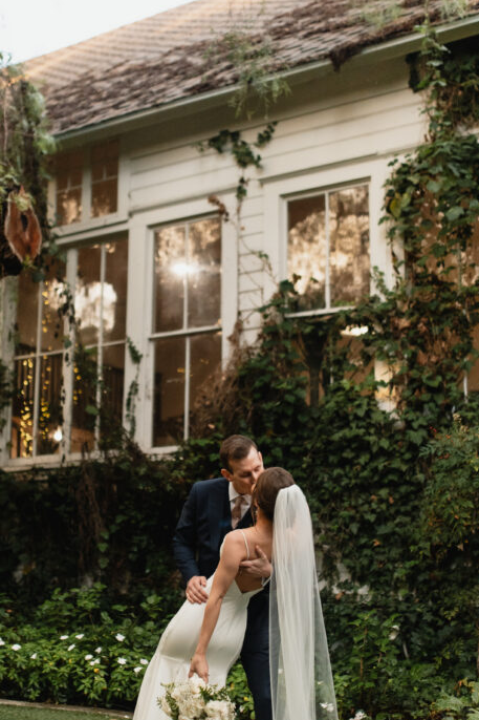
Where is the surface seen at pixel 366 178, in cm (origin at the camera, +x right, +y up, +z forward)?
(114, 163, 886)

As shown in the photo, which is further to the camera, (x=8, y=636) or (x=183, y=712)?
(x=8, y=636)

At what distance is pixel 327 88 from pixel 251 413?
3.12m

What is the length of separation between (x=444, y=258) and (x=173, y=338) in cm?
290

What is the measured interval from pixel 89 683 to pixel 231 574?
2714 millimetres

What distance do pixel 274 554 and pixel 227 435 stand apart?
14.1ft

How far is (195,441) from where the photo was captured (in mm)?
8695

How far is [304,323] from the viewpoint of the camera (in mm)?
8701

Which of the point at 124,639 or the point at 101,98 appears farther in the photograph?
the point at 101,98

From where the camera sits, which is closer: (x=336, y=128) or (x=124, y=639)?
(x=124, y=639)

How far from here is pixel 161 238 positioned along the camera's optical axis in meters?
10.1

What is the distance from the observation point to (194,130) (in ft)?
32.6

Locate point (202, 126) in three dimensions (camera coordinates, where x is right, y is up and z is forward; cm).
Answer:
(-37, 235, 986)

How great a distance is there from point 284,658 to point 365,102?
6.09 m

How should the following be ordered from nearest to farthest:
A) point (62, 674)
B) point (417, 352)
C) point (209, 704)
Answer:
point (209, 704) → point (62, 674) → point (417, 352)

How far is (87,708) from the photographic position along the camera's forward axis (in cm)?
635

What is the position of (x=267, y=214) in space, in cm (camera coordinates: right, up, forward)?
(27, 137, 926)

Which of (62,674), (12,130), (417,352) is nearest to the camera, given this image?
(62,674)

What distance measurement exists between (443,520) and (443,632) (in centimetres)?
90

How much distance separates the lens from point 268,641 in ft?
14.6

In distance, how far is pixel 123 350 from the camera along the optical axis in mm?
10064

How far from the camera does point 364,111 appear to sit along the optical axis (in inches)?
352

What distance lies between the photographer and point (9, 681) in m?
6.67
